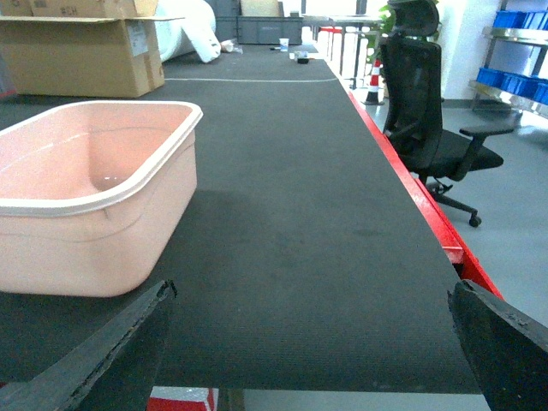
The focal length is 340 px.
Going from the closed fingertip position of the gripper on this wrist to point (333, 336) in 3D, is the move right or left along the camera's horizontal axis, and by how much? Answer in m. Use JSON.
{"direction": "right", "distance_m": 0.048}

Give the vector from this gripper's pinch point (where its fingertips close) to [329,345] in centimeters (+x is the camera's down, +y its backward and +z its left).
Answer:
(11.1, -24.6, -4.3)

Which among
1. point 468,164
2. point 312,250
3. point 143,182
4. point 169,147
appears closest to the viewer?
point 143,182

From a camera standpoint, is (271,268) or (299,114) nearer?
(271,268)

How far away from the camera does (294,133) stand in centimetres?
89.4

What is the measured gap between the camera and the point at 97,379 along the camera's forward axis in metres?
0.069

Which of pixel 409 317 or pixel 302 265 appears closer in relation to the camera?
pixel 409 317

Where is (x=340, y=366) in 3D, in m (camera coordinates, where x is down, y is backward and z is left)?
(0.150, -0.336, -0.061)

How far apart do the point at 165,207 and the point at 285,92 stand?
0.989 m

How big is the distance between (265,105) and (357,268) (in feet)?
2.710

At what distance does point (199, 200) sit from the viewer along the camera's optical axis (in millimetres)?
585

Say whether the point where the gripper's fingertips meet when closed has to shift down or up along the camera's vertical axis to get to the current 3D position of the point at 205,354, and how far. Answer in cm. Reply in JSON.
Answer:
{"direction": "down", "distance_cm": 11.8}

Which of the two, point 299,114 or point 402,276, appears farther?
point 299,114

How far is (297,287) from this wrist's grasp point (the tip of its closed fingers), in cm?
31.4

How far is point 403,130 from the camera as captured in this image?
1.677 metres

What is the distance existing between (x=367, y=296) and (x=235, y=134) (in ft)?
2.000

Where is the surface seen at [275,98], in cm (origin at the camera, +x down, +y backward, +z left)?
(-41.1, -121.1, 1.1)

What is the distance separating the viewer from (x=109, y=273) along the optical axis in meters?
0.352

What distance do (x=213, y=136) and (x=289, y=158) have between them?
0.241 metres

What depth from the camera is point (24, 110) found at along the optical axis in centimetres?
106.8

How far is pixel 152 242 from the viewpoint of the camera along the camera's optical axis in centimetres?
39.8

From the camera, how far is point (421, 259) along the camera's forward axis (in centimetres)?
45.3

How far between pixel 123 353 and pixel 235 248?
0.394 metres

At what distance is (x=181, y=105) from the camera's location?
0.536 metres

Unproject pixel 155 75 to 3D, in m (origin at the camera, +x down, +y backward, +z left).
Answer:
(-0.540, -1.328, 0.478)

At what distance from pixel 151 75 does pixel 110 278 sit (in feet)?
3.750

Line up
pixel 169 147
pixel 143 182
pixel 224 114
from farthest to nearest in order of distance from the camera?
1. pixel 224 114
2. pixel 169 147
3. pixel 143 182
